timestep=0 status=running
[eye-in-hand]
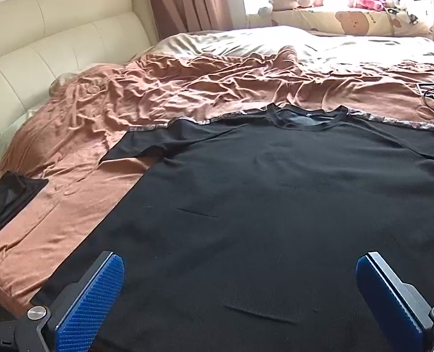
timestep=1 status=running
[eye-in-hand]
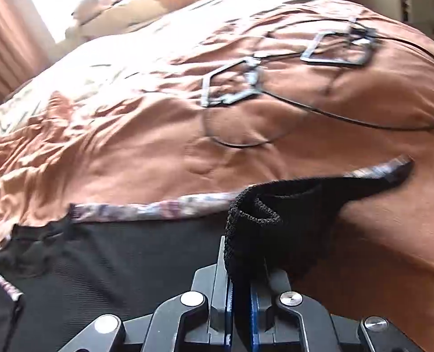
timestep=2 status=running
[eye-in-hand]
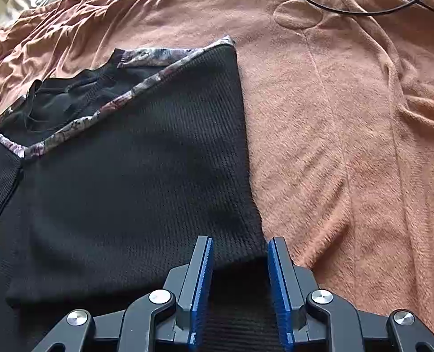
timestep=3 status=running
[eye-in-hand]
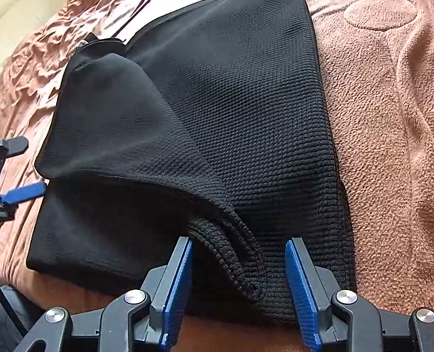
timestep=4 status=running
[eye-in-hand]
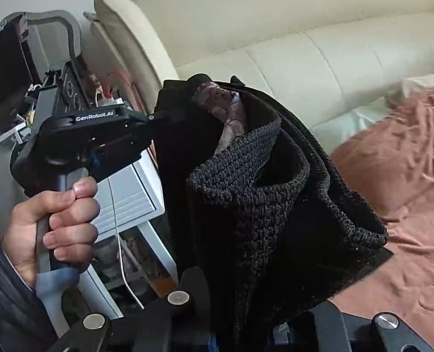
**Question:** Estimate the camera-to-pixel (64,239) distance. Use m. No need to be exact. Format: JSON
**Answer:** {"value_m": 0.18}

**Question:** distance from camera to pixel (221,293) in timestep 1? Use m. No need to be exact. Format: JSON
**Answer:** {"value_m": 0.08}

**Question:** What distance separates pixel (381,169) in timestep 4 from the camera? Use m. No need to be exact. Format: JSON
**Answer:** {"value_m": 0.57}

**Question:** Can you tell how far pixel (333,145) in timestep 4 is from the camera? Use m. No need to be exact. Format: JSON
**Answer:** {"value_m": 0.72}

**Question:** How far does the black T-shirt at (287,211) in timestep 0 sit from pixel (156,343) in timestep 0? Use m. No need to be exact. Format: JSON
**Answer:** {"value_m": 0.23}

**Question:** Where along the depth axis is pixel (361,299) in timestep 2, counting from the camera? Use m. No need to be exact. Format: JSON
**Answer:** {"value_m": 0.13}

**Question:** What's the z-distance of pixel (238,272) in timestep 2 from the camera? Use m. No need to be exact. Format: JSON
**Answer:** {"value_m": 0.16}

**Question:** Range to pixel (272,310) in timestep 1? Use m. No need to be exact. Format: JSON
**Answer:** {"value_m": 0.08}

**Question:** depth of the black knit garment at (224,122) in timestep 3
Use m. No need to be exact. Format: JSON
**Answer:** {"value_m": 0.17}

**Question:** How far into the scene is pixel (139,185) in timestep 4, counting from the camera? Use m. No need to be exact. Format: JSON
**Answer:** {"value_m": 0.59}

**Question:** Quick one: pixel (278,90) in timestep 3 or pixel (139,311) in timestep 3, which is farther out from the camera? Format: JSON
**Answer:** {"value": "pixel (278,90) in timestep 3"}

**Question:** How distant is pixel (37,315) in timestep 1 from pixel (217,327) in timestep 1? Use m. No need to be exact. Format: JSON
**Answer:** {"value_m": 0.32}

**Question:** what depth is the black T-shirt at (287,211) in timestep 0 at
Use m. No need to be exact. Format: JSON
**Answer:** {"value_m": 0.36}

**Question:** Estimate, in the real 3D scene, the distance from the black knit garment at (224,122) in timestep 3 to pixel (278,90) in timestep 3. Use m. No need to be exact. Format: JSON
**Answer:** {"value_m": 0.04}

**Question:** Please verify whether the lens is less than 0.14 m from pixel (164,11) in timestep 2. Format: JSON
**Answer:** {"value": false}

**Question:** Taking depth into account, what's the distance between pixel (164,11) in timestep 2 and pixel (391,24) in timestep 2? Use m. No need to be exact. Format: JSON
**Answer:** {"value_m": 0.29}

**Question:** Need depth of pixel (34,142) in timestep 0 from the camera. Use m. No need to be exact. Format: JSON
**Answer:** {"value_m": 0.67}

